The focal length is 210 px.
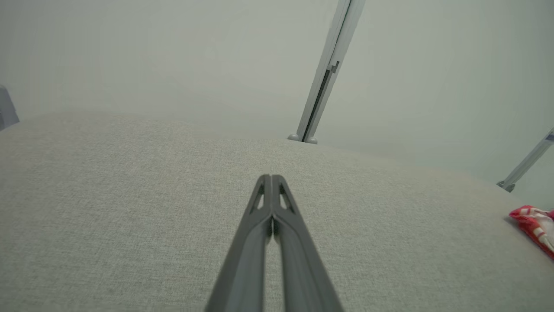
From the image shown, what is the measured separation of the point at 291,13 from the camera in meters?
0.57

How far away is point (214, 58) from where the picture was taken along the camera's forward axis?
62.3 cm

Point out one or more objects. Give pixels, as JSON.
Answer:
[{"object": "garment", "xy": [534, 223]}]

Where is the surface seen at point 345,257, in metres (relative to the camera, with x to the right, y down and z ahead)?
(0.068, 0.092, 0.214)

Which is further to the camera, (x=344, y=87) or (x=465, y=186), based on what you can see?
(x=344, y=87)

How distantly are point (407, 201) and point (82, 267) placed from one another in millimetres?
387

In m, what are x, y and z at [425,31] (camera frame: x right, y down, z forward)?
(0.437, -0.396, 0.611)

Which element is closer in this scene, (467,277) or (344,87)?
(467,277)

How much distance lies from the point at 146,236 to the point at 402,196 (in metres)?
0.35

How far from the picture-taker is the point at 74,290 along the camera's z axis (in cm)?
14.1

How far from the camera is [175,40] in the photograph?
58.9 centimetres

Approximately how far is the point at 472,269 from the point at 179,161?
38.3 centimetres

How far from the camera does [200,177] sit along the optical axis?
0.864 feet

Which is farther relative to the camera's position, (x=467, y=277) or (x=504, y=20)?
(x=504, y=20)

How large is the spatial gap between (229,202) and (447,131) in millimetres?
927

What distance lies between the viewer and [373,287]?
7.68 inches

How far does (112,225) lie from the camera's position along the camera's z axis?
0.19 meters

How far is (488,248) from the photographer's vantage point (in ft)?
0.91
